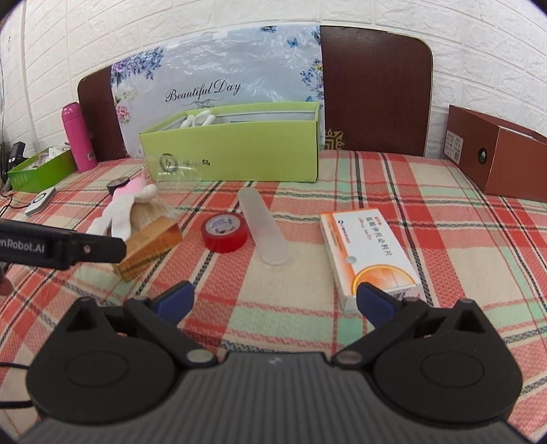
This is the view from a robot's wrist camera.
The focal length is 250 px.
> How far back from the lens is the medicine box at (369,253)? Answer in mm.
Roughly 207 millimetres from the viewpoint.
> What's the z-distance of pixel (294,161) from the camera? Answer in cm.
It's about 34 centimetres away.
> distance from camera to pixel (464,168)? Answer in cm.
I'd estimate 35 centimetres.
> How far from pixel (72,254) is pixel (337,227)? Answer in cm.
Close to 22 centimetres.
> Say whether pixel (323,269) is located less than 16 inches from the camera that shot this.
Yes
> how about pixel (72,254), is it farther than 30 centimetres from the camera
No
